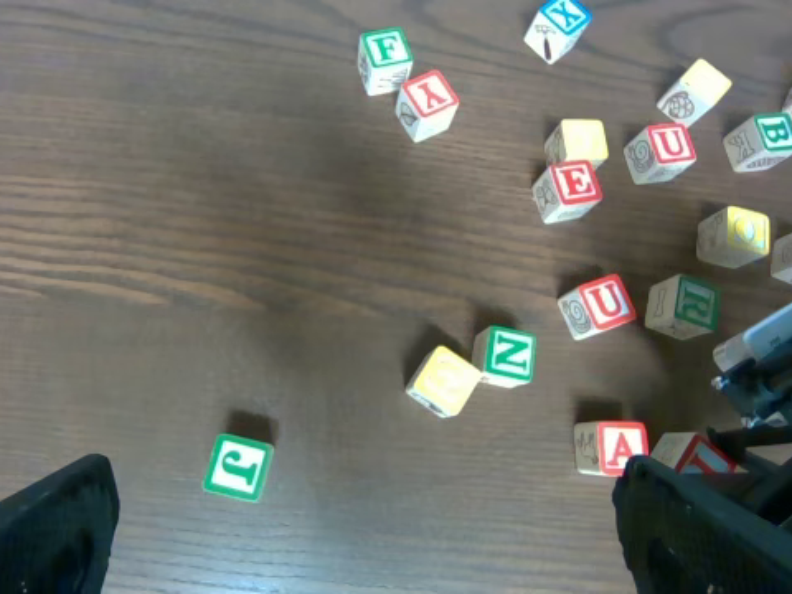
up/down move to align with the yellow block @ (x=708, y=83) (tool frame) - up: 4.3 cm
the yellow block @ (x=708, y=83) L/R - right
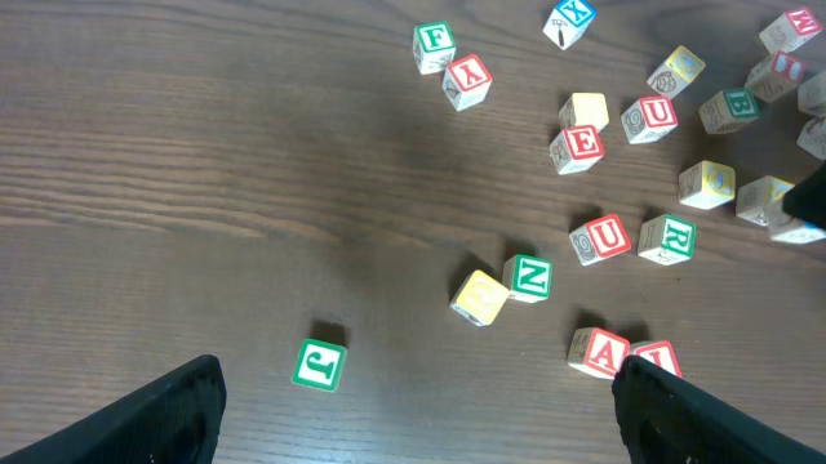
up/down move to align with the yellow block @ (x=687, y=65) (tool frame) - up: 4.3 cm
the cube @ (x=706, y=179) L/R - right
